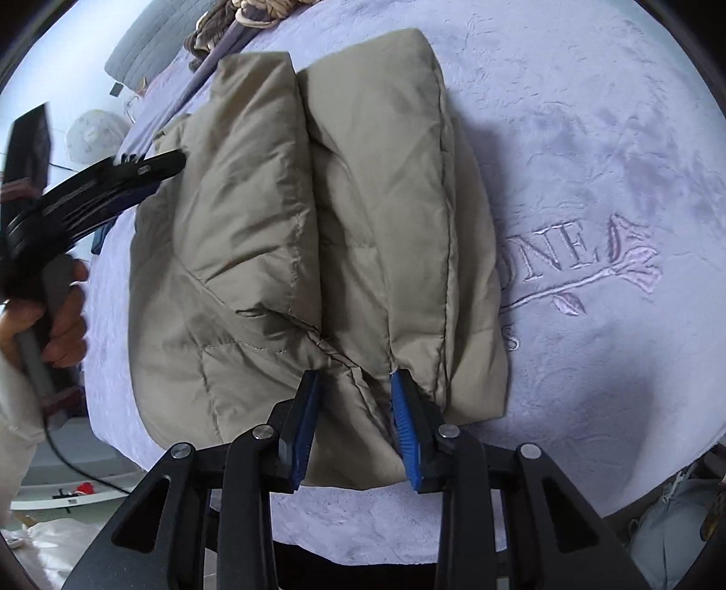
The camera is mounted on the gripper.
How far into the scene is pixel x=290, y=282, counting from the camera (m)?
0.117 meters
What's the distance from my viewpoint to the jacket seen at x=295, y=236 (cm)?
12.0 centimeters
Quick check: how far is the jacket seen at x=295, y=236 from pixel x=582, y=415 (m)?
0.165 meters
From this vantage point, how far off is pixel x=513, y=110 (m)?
0.140 meters
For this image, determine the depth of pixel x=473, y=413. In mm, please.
113 millimeters
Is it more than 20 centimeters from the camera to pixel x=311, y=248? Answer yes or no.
no
